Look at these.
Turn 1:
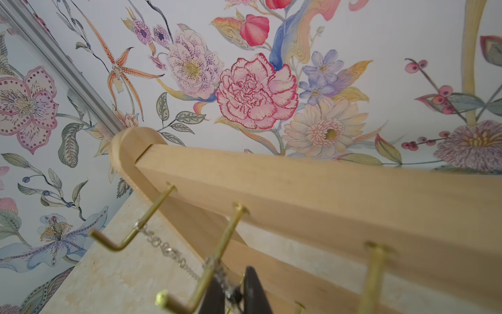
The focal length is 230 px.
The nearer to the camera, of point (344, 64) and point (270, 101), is point (344, 64).
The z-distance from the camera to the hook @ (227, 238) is 7.8 centimetres.
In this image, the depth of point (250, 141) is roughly 46.2 centimetres.
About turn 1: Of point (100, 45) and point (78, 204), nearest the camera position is point (100, 45).
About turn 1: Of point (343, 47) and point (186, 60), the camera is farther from point (186, 60).
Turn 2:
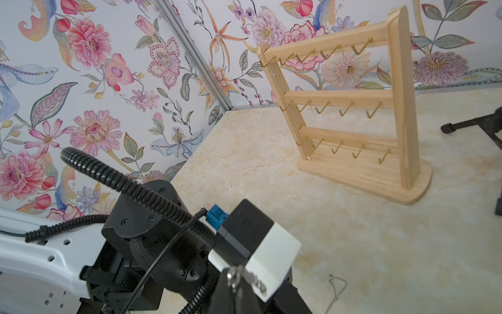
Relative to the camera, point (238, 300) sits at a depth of 7.8 centimetres.
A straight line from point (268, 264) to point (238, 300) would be 4.7 centimetres long.
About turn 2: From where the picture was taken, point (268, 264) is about 12.3 centimetres away.
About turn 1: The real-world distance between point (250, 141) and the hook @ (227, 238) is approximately 38.8 centimetres.
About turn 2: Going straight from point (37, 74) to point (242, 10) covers 60.3 centimetres.
